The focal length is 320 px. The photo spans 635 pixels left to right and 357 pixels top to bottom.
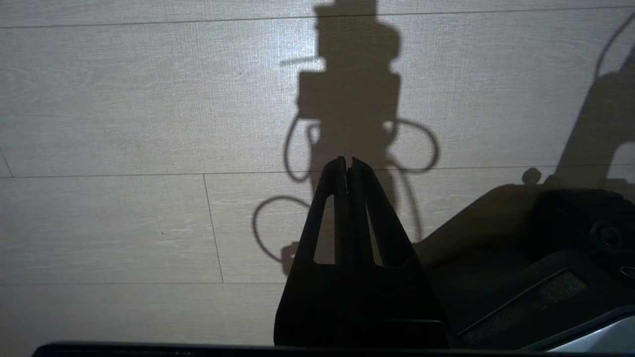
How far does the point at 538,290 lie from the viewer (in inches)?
11.54

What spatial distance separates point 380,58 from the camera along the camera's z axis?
400mm

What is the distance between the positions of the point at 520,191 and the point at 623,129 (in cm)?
14.9

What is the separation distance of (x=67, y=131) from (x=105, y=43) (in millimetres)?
141

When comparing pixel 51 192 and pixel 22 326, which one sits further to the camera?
pixel 22 326

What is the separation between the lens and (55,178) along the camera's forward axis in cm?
47.3

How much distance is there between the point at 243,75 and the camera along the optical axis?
1.344 feet

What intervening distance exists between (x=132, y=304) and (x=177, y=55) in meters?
0.438

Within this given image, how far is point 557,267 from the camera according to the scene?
0.297 m

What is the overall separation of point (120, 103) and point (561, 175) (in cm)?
62.2

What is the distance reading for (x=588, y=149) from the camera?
439mm

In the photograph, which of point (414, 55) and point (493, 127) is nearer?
point (414, 55)

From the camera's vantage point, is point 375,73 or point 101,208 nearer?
point 375,73

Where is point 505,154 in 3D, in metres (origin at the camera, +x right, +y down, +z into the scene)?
(0.261, -0.041, 0.444)

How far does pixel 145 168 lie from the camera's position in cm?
46.2

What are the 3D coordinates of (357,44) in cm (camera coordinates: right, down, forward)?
(4.8, -17.2, 39.4)

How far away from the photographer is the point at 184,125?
0.436 meters

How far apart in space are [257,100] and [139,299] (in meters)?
0.416

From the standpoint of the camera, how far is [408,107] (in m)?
0.422

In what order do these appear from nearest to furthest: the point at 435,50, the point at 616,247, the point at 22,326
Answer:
1. the point at 616,247
2. the point at 435,50
3. the point at 22,326

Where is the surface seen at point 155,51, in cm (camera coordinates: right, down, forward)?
(-20.6, -16.7, 40.0)

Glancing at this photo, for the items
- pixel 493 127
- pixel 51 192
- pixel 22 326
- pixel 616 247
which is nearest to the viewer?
pixel 616 247

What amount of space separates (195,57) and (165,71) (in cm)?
4.4
